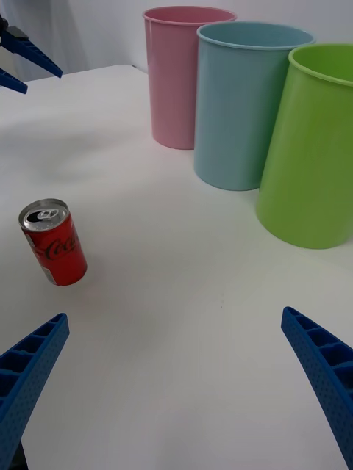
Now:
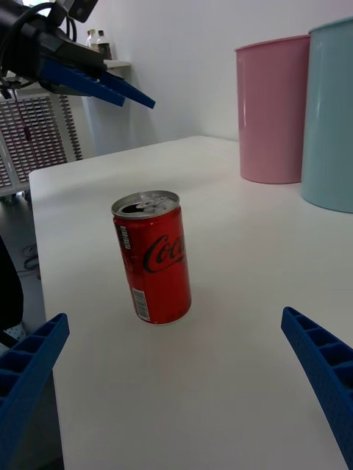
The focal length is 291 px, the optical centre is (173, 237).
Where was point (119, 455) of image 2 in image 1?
hidden
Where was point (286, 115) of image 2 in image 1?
[186, 92]
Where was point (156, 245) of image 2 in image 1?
[52, 245]
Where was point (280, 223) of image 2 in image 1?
[167, 196]
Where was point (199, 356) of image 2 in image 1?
[87, 308]
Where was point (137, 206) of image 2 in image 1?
[37, 216]
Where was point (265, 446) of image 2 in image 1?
[113, 356]
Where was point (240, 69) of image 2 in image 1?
[147, 37]
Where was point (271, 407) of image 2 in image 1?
[122, 336]
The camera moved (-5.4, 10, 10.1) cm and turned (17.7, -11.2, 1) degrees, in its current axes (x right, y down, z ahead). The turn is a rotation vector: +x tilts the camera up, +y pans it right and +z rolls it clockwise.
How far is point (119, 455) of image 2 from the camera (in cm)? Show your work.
Same point in image 1: hidden, so can't triangulate
Depth by eye ~ 15.7 cm
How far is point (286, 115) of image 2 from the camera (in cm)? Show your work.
Same point in image 1: (186, 92)
Lens distortion: small
With the camera's turn undone = (186, 92) rotated by (-17.7, 11.2, -1) degrees = (239, 189)
Disparity in y = 189 - 115 = 74 px
Pixels from centre = 189 - 237 = -48 px
Depth = (focal length * move down - pixels from centre * move ahead) / disparity = (291 * 10 - (-48) * 10.1) / 74 = (2910 - (-484.8)) / 74 = 3394.8 / 74 = 45.9 cm
